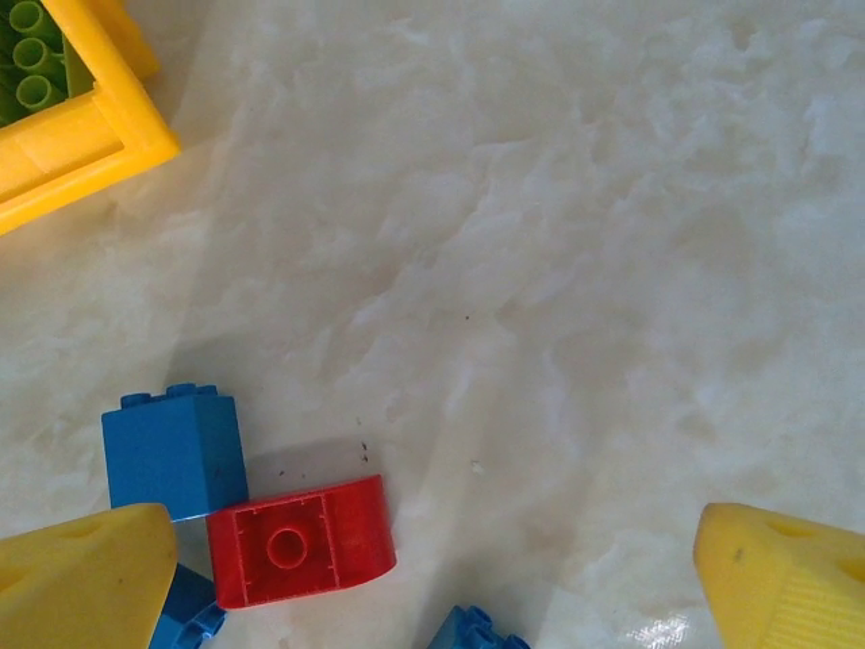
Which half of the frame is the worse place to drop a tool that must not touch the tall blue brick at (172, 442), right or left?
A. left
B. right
A.
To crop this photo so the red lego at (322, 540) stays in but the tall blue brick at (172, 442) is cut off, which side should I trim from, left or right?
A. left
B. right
A.
